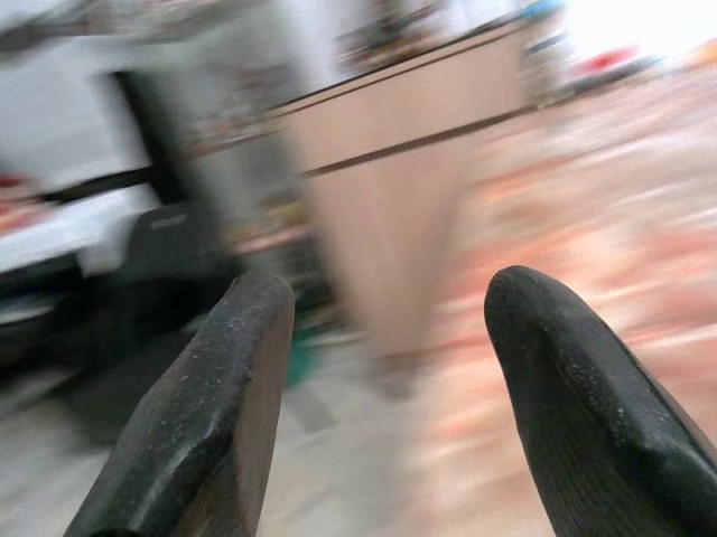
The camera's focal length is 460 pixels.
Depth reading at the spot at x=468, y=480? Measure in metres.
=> about 0.197 m
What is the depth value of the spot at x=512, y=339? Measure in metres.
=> about 0.090 m
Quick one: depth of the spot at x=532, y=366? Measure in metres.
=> about 0.080 m
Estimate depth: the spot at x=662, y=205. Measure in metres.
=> about 0.374 m
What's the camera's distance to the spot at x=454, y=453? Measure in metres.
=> about 0.212 m
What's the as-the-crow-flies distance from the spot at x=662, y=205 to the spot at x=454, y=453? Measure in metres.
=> about 0.300 m
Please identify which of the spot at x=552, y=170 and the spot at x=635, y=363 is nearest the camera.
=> the spot at x=635, y=363
